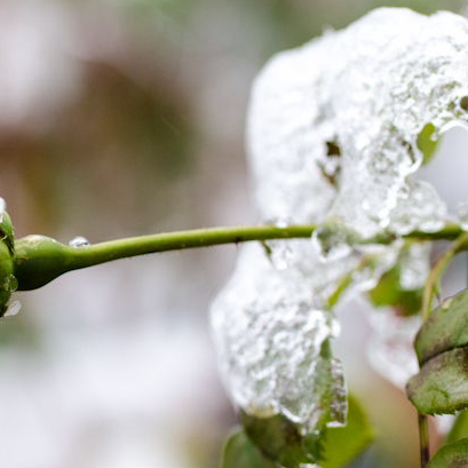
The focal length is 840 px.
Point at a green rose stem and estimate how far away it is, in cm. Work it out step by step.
Location: (72, 259)
Edge pixels: (14, 262), (460, 228)
Size in the image = √((460 − 14)² + (262 − 228)²) = 447 px
Real size ≈ 6.7 cm
Depth = focal length × real size ÷ size in the image = 840 × 6.7 ÷ 447 = 12.6 cm
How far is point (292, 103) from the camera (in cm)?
18.0
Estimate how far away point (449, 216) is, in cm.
15.6
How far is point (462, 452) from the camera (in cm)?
12.8
